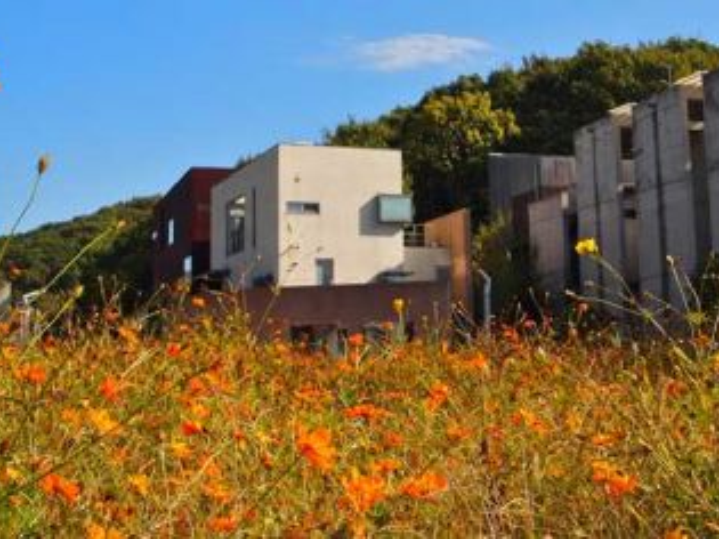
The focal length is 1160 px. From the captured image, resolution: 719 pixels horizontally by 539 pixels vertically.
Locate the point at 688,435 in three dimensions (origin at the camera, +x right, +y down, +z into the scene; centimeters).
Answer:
(95, 48, 331)

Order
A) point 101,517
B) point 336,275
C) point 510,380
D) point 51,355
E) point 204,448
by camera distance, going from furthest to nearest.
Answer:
point 336,275, point 510,380, point 51,355, point 204,448, point 101,517

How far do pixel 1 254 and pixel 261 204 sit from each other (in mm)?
27625

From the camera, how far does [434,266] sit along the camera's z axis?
1207 inches

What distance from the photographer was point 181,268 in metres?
38.6

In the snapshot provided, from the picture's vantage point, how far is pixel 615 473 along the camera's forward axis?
8.32 ft

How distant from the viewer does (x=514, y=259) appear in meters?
28.8

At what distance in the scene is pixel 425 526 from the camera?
2.78 metres

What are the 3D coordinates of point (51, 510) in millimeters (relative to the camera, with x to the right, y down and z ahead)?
(-621, 486, 2353)

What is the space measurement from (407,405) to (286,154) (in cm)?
2440

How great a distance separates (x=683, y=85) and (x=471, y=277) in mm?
7505

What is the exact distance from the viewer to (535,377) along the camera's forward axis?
17.7 ft

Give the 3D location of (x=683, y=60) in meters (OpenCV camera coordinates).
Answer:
(10.53, -6.78, 37.19)

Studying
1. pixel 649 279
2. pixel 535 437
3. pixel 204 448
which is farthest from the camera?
pixel 649 279

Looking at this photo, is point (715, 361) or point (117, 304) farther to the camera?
point (117, 304)

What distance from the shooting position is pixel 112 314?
5.10m

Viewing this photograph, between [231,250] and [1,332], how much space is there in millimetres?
30598

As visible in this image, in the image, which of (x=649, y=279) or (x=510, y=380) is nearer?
(x=510, y=380)

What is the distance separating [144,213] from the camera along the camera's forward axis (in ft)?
171

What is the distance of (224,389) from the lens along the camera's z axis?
400 cm

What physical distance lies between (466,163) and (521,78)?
5059mm

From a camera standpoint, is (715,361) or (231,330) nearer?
(715,361)

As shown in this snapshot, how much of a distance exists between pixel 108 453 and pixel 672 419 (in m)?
1.56
